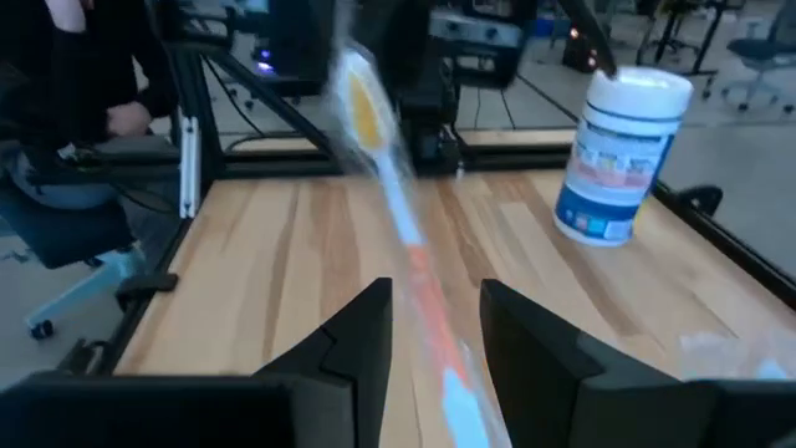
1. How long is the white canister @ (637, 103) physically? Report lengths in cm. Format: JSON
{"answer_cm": 22.5}
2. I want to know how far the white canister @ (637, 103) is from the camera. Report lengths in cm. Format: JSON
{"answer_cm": 44.6}
